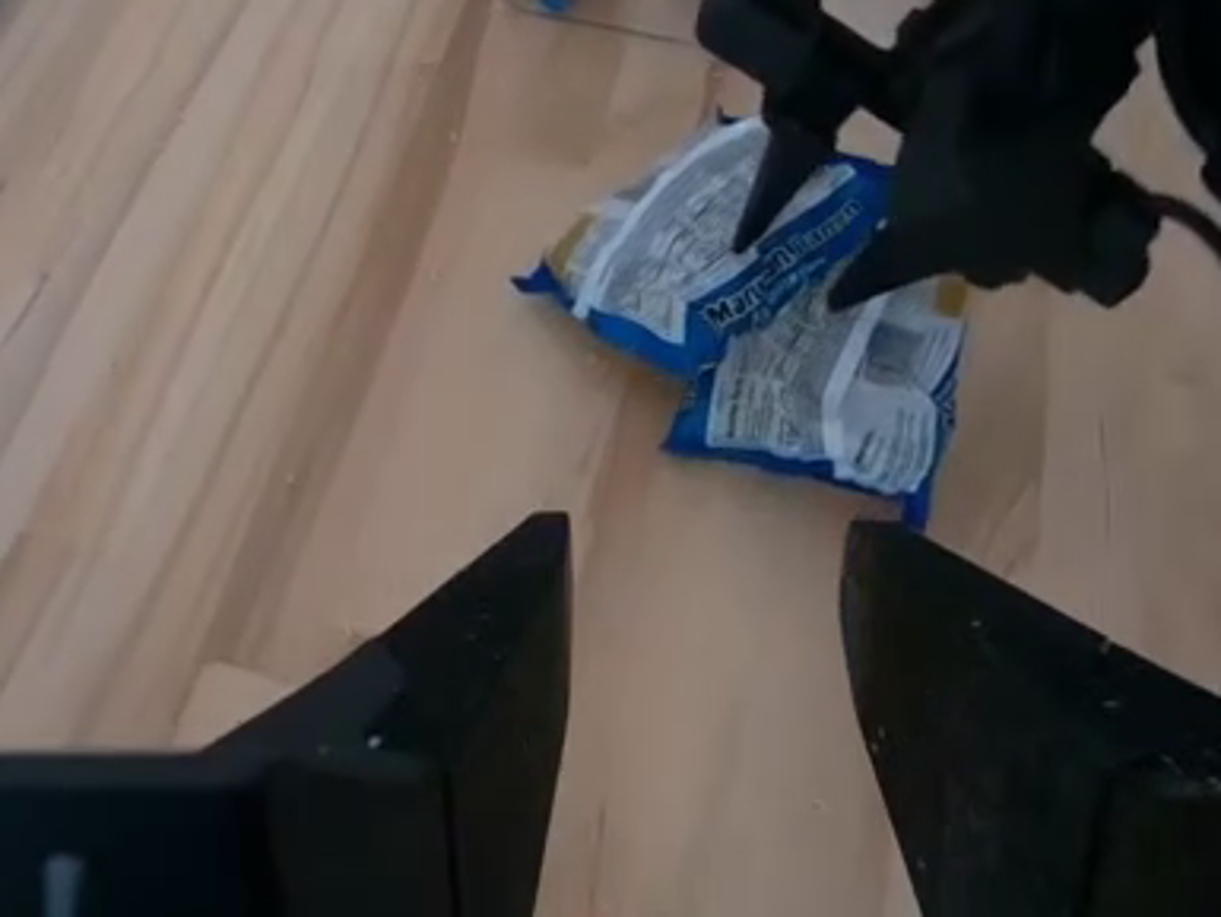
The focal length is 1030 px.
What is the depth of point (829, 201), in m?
0.425
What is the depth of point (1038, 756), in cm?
6.6
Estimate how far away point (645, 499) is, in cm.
43.7
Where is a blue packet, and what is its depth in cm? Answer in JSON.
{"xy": [645, 271], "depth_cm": 44.4}
